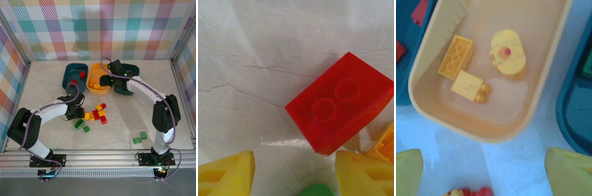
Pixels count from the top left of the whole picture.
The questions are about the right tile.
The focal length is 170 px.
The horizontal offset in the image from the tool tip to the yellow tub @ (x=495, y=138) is 14 mm right.
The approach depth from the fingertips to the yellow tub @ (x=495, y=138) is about 71 mm.
